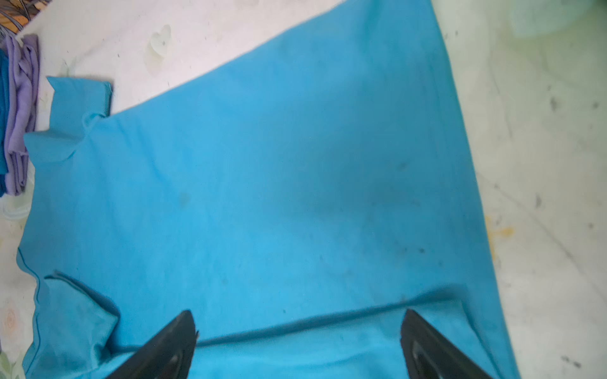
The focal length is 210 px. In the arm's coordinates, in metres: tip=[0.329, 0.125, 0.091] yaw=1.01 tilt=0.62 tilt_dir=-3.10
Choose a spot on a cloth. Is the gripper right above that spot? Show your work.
Cloth: at (272, 198)
Going straight down, the gripper lands at: (333, 271)
Error right in the picture ≈ -0.052 m
Error up in the picture ≈ 0.055 m
Picture right, in the arm's axes = (cos(yaw), sin(yaw)) = (cos(1.01), sin(1.01)) = (0.532, 0.847)
Picture up, in the arm's axes = (-sin(yaw), cos(yaw)) = (-0.847, 0.532)
Move = error right × picture right + error up × picture up = -0.052 × (0.532, 0.847) + 0.055 × (-0.847, 0.532) = (-0.074, -0.015) m
Goal = tip + move = (0.329, 0.125) + (-0.074, -0.015) = (0.255, 0.110) m
Distance to move = √((-0.074)² + (-0.015)²) = 0.076 m
Lined up (within 0.02 m)? 0.076 ≥ 0.02, so no
